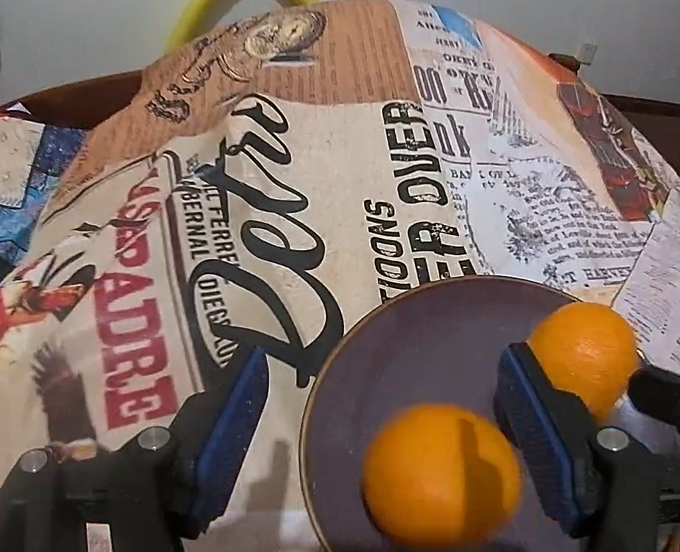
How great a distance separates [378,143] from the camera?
1.183 ft

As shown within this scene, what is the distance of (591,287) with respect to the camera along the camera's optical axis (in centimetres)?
26.2

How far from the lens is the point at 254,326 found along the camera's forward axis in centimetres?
24.1

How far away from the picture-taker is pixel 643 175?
374 mm

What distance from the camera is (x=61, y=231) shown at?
1.126 feet

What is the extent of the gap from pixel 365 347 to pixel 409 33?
0.405 meters

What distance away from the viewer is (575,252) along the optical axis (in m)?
0.285

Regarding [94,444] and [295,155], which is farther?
[295,155]

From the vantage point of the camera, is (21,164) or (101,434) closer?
(101,434)

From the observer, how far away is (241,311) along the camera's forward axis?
0.251 meters

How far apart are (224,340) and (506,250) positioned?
0.658 feet

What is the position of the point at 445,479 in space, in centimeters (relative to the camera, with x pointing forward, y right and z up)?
(14.5, 3.6, -7.4)

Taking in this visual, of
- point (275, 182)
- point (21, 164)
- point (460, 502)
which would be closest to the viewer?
point (460, 502)

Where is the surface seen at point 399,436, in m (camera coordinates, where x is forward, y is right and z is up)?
(0.160, 0.022, -0.062)

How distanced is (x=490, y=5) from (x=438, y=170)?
125.7 centimetres

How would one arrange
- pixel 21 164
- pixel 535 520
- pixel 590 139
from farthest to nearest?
pixel 21 164, pixel 590 139, pixel 535 520

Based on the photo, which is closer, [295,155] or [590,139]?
[295,155]

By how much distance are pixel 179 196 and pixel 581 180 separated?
334mm

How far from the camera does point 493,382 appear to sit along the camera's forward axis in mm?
218

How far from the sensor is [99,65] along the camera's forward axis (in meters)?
1.163

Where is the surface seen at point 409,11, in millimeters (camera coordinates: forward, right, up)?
(489, 82, 337)

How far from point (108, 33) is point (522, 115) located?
1.275 meters

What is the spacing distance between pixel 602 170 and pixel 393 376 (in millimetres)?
306
